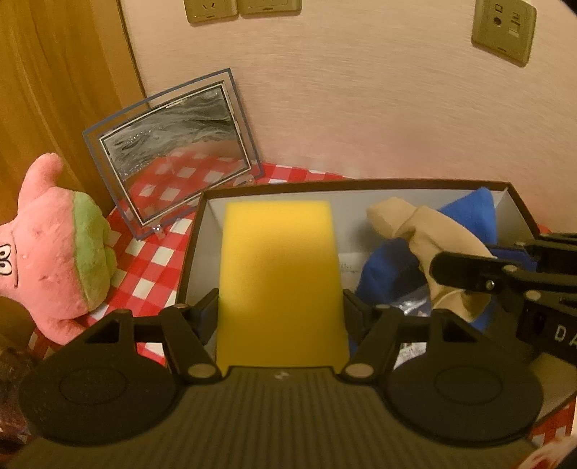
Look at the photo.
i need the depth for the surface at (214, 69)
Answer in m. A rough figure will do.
0.35 m

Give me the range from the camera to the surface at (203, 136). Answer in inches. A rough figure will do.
13 in

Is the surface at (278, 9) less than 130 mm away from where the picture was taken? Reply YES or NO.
NO

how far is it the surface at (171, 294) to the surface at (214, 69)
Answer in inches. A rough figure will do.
13 in

